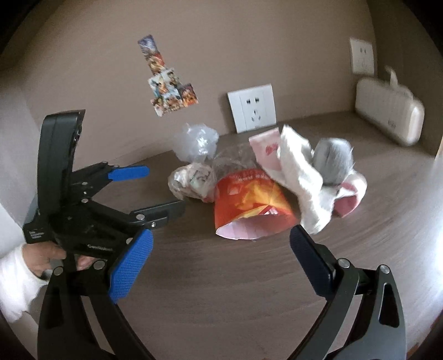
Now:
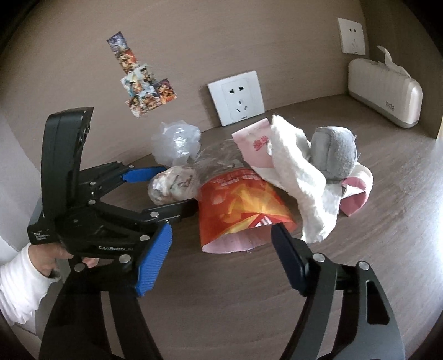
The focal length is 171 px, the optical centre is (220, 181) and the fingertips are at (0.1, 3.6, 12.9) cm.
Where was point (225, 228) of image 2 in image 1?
[239, 213]
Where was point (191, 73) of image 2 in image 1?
[213, 81]
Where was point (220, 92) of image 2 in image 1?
[238, 101]
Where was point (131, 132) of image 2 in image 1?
[153, 129]
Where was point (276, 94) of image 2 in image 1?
[288, 107]
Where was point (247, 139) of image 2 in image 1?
[260, 144]
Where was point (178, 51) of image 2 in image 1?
[203, 60]
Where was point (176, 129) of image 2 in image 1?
[199, 130]
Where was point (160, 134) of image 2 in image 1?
[183, 133]
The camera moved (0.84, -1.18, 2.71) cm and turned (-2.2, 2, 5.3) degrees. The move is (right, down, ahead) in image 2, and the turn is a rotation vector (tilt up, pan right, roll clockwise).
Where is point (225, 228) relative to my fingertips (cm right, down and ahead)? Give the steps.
Same point in image 1: (239, 213)
Lens distortion: small
Without the rotation = (239, 213) rotated by (2.2, -2, -5.3) degrees = (235, 205)
Parallax in y = 205 − 228 = -23 px
Pixels from centre = 205 − 181 = 24 px
Depth = (focal length × move down − pixels from centre × move ahead) ÷ parallax = (171 × (-1.18) − 24 × 2.71) ÷ (-23) = (-201.78 − 65.04) ÷ (-23) = -266.82 ÷ (-23) = 11.6 cm
Right of the camera = (x − centre x) × depth ÷ focal length = (225 − 220) × 11.6 ÷ 171 = 0.3 cm
Down from the camera = (y − centre y) × depth ÷ focal length = (228 − 181) × 11.6 ÷ 171 = 3.2 cm
Offset = (right, down, depth) − fingertips = (0.3, 3.2, 11.6) − (0.1, 3.6, 12.9) = (0.2, -0.4, -1.3) cm
Would closing now pinch that exact spot? yes
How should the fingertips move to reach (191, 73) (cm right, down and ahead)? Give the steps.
Same point in image 1: (213, 81)
Lens distortion: too large to triangulate
Estimated depth ≈ 23.1 cm
Right of the camera ≈ -4.6 cm
Down from the camera ≈ -17.4 cm
Offset = (right, down, depth) − fingertips = (-4.6, -17.4, 23.1) − (0.1, 3.6, 12.9) = (-4.7, -21.0, 10.2) cm
Would closing now pinch that exact spot? no
